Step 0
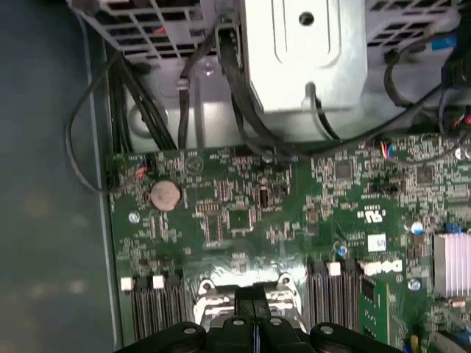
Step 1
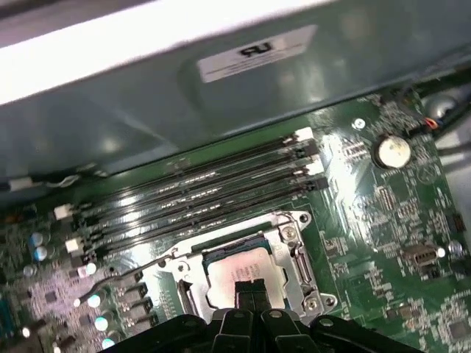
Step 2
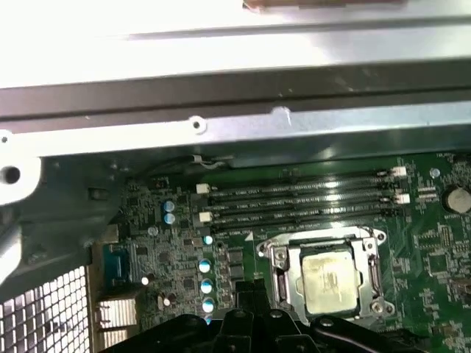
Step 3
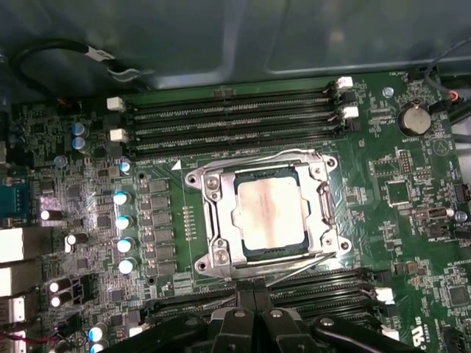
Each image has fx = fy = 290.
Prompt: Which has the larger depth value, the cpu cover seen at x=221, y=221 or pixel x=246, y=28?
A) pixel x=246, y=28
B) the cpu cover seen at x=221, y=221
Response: B

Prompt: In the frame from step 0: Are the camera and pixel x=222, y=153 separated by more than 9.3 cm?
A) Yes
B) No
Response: A

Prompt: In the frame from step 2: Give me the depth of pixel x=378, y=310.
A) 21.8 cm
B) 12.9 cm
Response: A

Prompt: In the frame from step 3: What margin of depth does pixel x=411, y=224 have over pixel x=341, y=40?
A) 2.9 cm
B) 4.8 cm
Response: A

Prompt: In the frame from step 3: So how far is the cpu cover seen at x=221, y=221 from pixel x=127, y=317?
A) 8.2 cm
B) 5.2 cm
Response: A

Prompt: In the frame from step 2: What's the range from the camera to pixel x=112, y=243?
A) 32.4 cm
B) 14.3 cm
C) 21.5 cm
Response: C

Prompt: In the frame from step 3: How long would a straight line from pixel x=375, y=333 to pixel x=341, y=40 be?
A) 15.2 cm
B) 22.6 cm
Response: A

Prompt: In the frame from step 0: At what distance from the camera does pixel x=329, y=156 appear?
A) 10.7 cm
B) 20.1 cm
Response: B

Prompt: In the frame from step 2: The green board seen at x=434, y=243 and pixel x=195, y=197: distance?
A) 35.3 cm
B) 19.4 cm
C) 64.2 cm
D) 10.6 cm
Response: B

